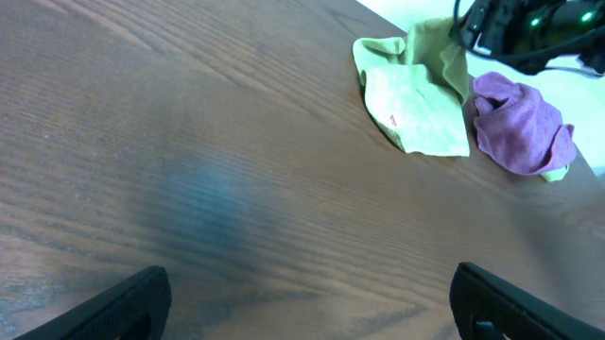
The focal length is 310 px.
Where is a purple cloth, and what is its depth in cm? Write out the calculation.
Location: (524, 136)
Opposite edges: (474, 86), (559, 167)
Apparent span = sqrt((559 - 474)**2 + (167 - 86)**2) = 117 px
True span ~ 22.0 cm
Distance from the camera = focal length * true span / apparent span = 310 * 22.0 / 117 = 58.3 cm
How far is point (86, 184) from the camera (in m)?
0.187
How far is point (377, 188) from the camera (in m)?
0.330
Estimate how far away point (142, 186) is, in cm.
20.4
